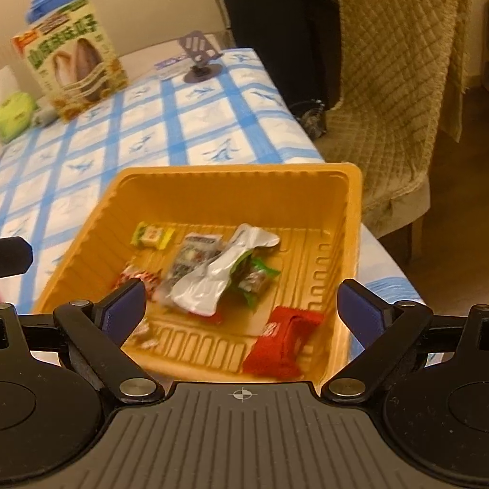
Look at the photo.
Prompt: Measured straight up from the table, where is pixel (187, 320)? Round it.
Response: 0 centimetres

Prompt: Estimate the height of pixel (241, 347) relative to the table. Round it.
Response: 0 centimetres

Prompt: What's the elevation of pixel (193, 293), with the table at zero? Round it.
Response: 3 centimetres

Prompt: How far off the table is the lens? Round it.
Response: 29 centimetres

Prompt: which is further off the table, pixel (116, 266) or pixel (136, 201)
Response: pixel (136, 201)

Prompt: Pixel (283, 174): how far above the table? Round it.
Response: 6 centimetres

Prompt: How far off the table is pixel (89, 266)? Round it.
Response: 4 centimetres

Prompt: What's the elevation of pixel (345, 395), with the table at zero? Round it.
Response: 22 centimetres

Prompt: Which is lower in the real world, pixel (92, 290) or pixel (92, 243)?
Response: pixel (92, 290)

